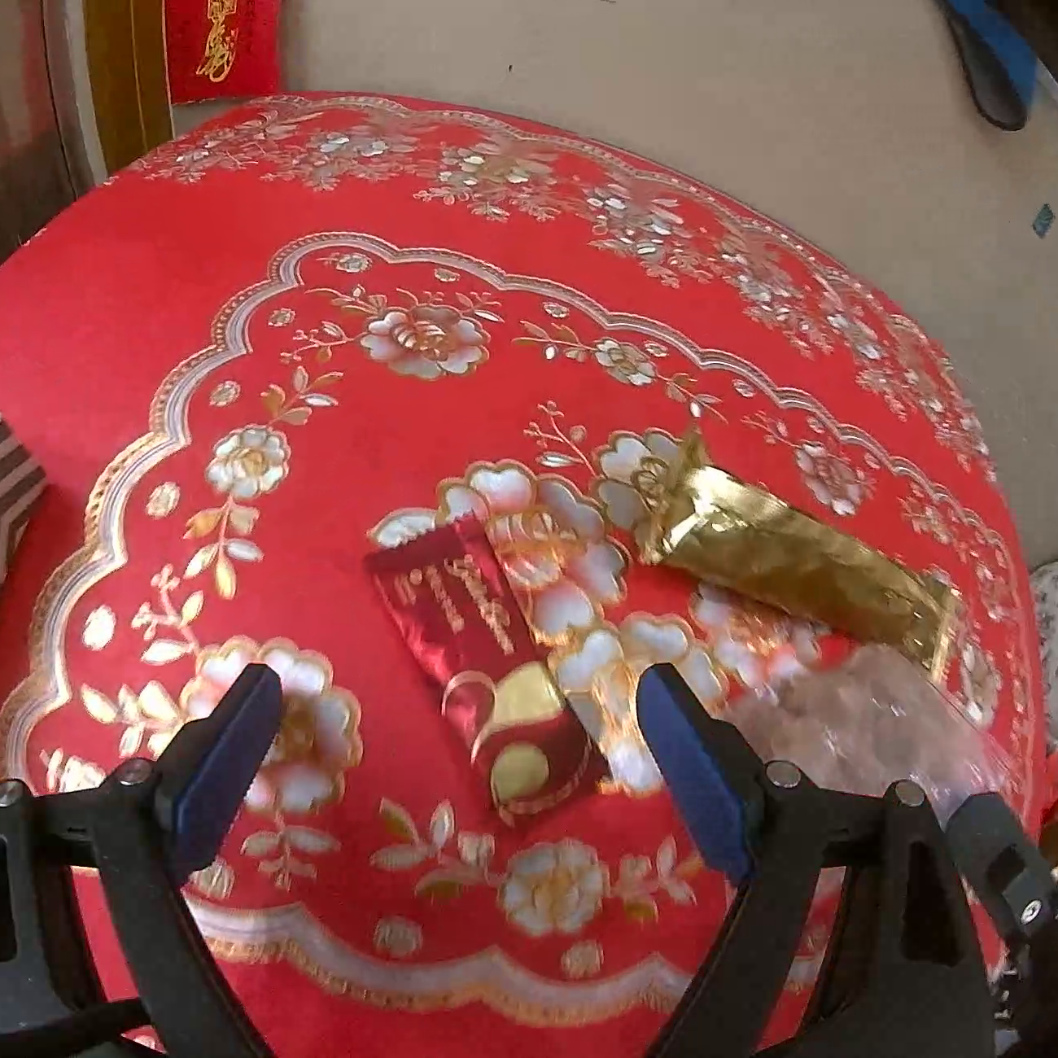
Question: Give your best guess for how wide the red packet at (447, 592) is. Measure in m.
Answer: It's about 0.027 m across.

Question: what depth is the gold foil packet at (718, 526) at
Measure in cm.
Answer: It's roughly 13.2 cm from the lens.

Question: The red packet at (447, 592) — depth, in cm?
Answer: 13.4 cm.

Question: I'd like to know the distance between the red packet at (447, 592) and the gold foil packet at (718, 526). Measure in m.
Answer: roughly 0.081 m

